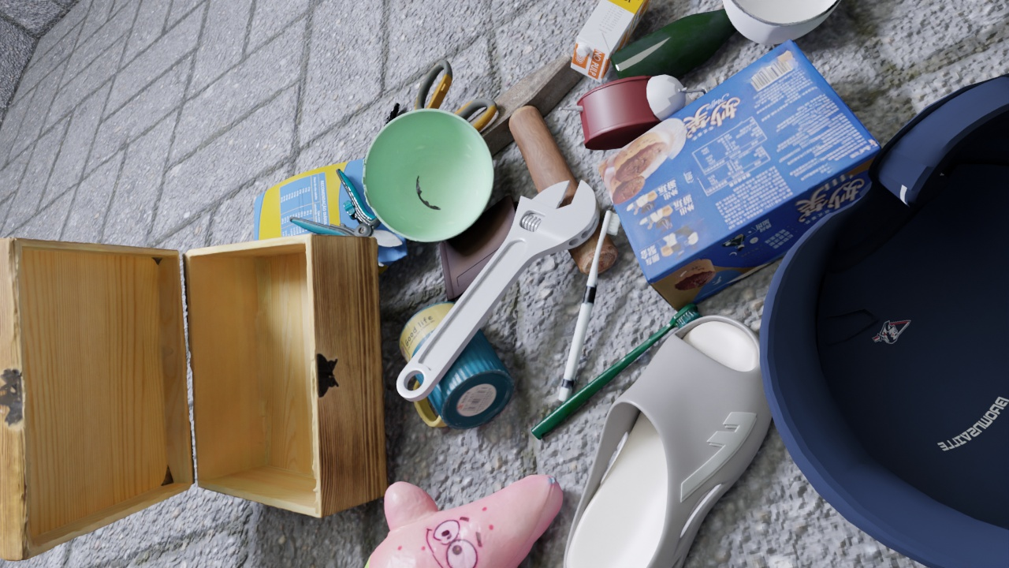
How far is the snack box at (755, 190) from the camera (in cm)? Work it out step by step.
Endpoints: (633, 253), (854, 113)
True span ≈ 23.1 cm
Span in the image = √((854 − 633)² + (253 − 113)²) = 262 px
Focal length ≈ 720 px
Distance from the camera = focal length × true span / span in the image = 720 × 23.1 / 262 = 63.5 cm
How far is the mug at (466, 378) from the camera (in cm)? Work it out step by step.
Endpoints: (414, 314), (483, 424)
True span ≈ 13.2 cm
Span in the image = √((483 − 414)² + (424 − 314)²) = 130 px
Distance from the camera = focal length × true span / span in the image = 720 × 13.2 / 130 = 73.1 cm
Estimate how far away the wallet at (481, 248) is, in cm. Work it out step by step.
Endpoints: (515, 202), (444, 286)
True span ≈ 12.7 cm
Span in the image = √((515 − 444)² + (286 − 202)²) = 110 px
Distance from the camera = focal length × true span / span in the image = 720 × 12.7 / 110 = 83.1 cm
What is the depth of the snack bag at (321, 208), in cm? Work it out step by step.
Endpoints: (253, 207), (407, 246)
True span ≈ 20.2 cm
Span in the image = √((407 − 253)² + (246 − 207)²) = 159 px
Distance from the camera = focal length × true span / span in the image = 720 × 20.2 / 159 = 91.5 cm
